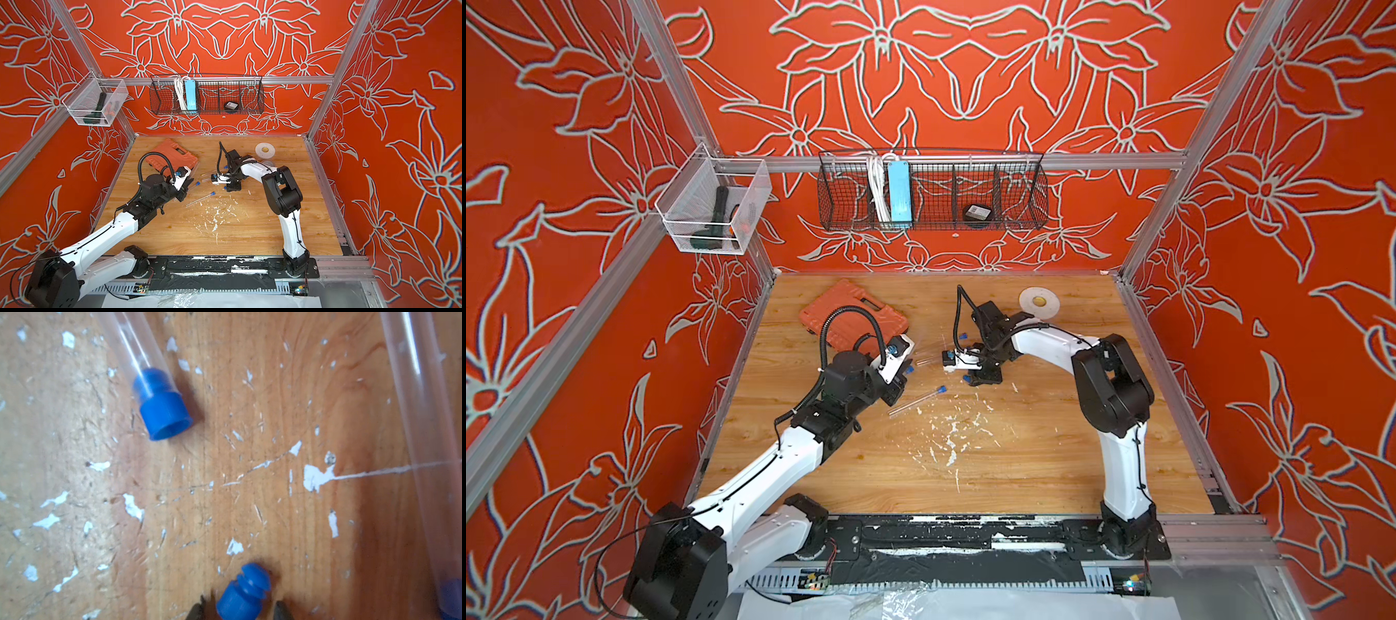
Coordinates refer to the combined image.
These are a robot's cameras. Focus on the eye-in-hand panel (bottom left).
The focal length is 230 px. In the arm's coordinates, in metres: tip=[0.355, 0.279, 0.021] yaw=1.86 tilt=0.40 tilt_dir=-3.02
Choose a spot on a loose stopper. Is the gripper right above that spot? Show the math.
Loose stopper: at (243, 600)
Where the gripper would land: (240, 614)
Error right in the picture ≈ 0.000 m
Error up in the picture ≈ 0.011 m
Picture right, in the arm's axes = (cos(yaw), sin(yaw)) = (cos(1.86), sin(1.86)) = (-0.285, 0.958)
Picture up, in the arm's axes = (-sin(yaw), cos(yaw)) = (-0.958, -0.285)
Move = error right · picture right + error up · picture up = 0.000 · (-0.285, 0.958) + 0.011 · (-0.958, -0.285) = (-0.011, -0.003) m
Target = tip + move = (0.355, 0.279) + (-0.011, -0.003) = (0.344, 0.276) m
Length of the move = √((-0.011)² + (-0.003)²) = 0.011 m
Lined up (within 0.02 m)? 0.011 < 0.02, so yes
